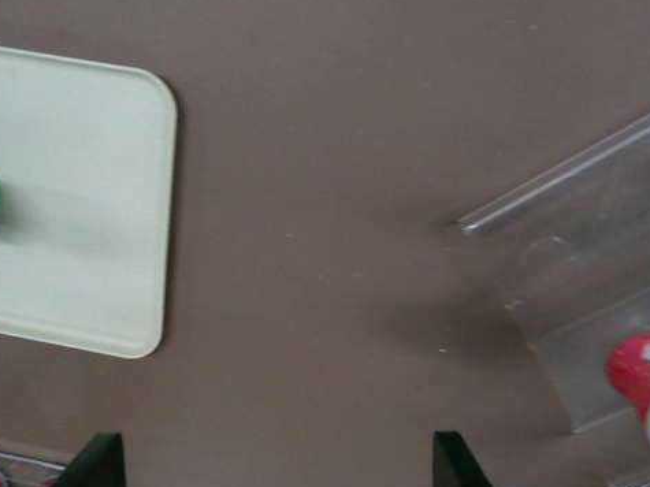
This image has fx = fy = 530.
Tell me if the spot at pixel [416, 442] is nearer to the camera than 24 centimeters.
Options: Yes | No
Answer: No
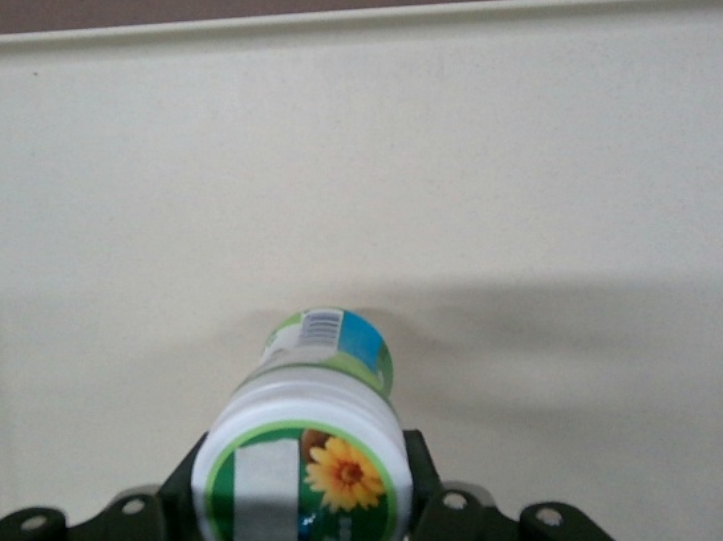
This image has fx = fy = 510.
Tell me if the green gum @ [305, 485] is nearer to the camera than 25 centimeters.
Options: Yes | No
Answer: Yes
